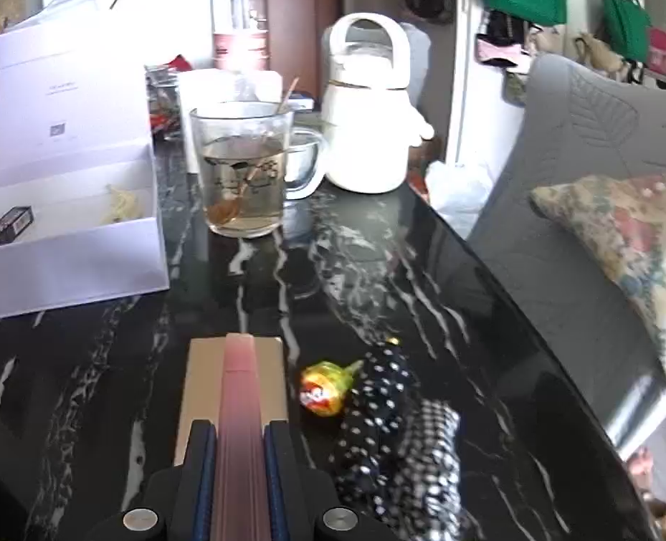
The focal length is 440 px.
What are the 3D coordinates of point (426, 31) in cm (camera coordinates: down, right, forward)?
(-135.8, 59.2, 223.9)

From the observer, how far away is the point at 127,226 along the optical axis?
0.272 metres

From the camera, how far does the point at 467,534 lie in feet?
0.547

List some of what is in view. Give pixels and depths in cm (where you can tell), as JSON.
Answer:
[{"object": "pink tube", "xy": [241, 472], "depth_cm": 9.9}, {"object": "gold box", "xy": [202, 393]}]

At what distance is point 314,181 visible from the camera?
40.6cm

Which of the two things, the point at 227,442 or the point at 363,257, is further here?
the point at 363,257

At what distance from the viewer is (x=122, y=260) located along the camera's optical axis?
0.282 meters

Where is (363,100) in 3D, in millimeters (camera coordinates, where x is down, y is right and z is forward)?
(-173, 36, 429)

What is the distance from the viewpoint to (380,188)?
18.98 inches

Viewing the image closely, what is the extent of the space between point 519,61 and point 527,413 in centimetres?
197.0

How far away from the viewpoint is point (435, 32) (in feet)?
6.939

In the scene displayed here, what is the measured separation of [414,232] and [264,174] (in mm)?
154

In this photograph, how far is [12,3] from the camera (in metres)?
0.571

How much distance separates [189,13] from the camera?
3.222 ft

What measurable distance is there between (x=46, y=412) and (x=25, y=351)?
0.209 ft

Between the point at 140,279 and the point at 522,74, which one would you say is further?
the point at 522,74

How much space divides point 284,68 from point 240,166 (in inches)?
151.42

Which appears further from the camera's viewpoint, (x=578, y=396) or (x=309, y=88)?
(x=309, y=88)
